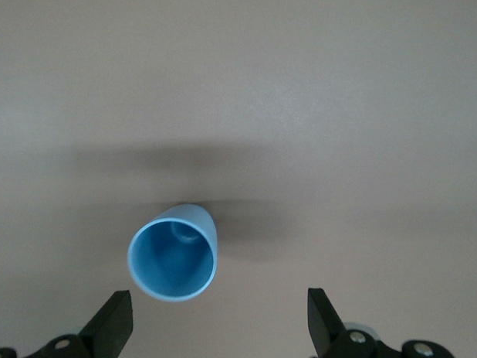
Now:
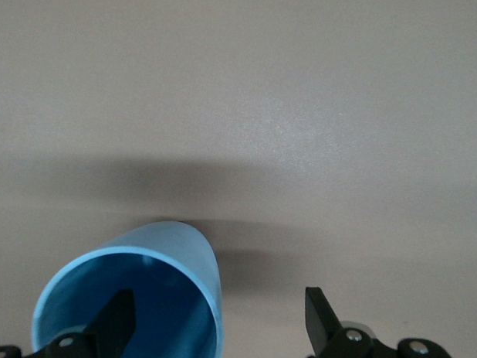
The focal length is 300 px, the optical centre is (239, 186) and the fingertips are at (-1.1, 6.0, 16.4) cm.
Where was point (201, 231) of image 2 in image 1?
[210, 213]
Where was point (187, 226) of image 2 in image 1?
[199, 209]
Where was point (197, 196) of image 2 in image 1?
[207, 178]
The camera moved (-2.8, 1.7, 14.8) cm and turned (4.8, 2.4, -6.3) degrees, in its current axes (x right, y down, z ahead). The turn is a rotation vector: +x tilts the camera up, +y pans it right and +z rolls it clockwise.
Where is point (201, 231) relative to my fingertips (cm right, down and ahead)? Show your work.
In image 1: (210, 213)
Lens distortion: small
Without the rotation = (210, 213) rotated by (-4.8, -2.4, 6.3) degrees = (193, 235)
Shift in x = 193 − 201 = -8 px, too small to triangulate
Depth ≈ 21.9 cm
Right of the camera = (x − centre x) × depth ÷ focal length = (201 − 239) × 21.9 ÷ 300 = -2.8 cm
Down from the camera = (y − centre y) × depth ÷ focal length = (231 − 186) × 21.9 ÷ 300 = 3.3 cm
From the fingertips = (right, down, depth) − fingertips = (-2.8, 3.3, 21.9) − (-1.1, 6.0, 16.4) = (-1.7, -2.7, 5.5) cm
Is that point where the fingertips would close? no
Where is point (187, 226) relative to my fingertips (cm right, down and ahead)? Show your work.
In image 1: (199, 209)
Lens distortion: small
Without the rotation = (199, 209) rotated by (-4.8, -2.4, 6.3) degrees = (182, 229)
Shift in x = 182 − 187 = -5 px, too small to triangulate
Depth ≈ 21.0 cm
Right of the camera = (x − centre x) × depth ÷ focal length = (187 − 239) × 21.0 ÷ 300 = -3.6 cm
Down from the camera = (y − centre y) × depth ÷ focal length = (226 − 186) × 21.0 ÷ 300 = 2.8 cm
From the fingertips = (right, down, depth) − fingertips = (-3.6, 2.8, 21.0) − (-1.1, 6.0, 16.4) = (-2.5, -3.2, 4.6) cm
Is that point where the fingertips would close? no
